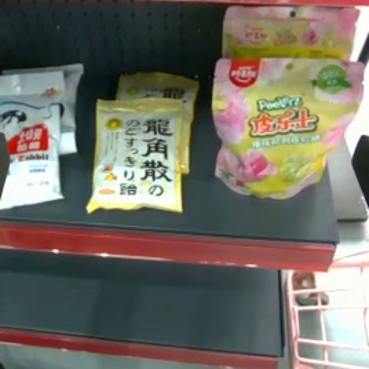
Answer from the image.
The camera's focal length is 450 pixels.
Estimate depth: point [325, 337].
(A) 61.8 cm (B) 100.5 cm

B

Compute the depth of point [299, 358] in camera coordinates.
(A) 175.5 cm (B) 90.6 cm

B

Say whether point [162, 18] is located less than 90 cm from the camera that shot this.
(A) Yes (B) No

A

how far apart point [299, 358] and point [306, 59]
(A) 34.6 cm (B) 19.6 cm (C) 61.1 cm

C

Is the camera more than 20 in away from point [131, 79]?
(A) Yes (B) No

A

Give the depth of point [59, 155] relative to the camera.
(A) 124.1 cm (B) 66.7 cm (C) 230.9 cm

B

